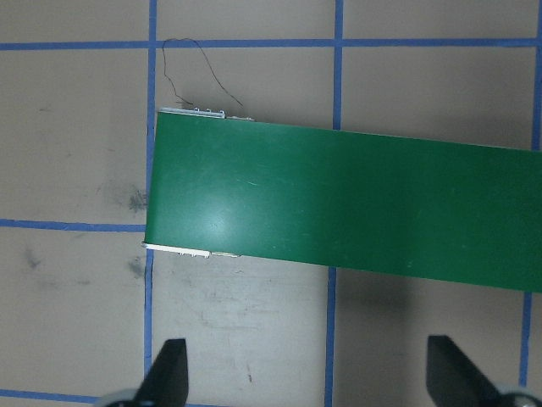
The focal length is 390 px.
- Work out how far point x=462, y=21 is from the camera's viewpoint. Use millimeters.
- I'd say 483 mm.
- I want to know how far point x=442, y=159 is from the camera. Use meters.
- About 0.430 m.
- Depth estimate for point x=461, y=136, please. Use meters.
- It's 0.487 m away.
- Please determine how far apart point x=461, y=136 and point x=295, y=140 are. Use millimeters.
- Looks like 214 mm.
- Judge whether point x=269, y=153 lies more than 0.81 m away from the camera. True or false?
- false
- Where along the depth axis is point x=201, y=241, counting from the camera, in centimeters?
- Looks like 44.6 cm.
